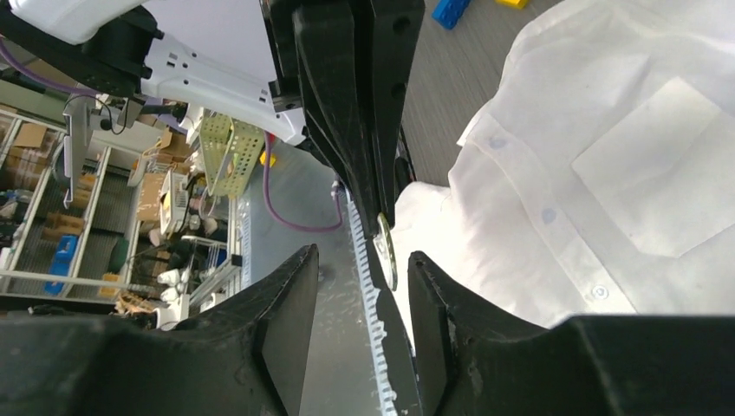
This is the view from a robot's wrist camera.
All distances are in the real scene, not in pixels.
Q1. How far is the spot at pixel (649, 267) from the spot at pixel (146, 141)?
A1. They're about 438.0 cm apart.

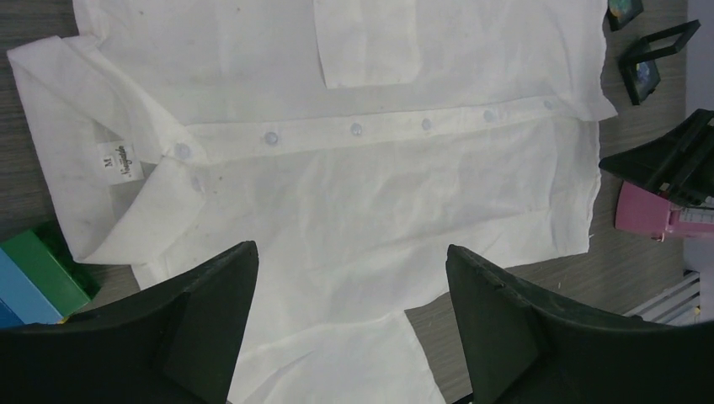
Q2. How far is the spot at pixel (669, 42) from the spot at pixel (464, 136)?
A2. They're about 46.4 cm apart.

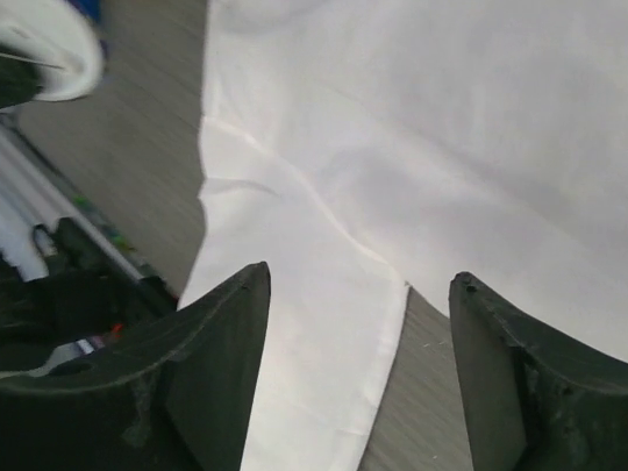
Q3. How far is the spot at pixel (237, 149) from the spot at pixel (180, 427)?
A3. They're about 31.4 cm apart.

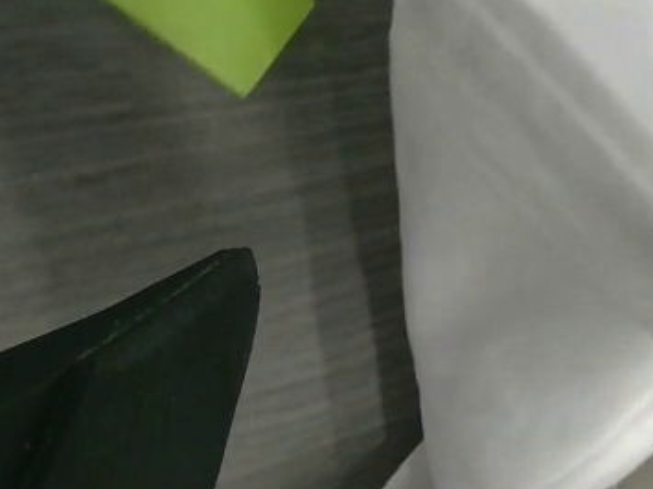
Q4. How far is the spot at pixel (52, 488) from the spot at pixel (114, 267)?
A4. They're about 9.0 cm apart.

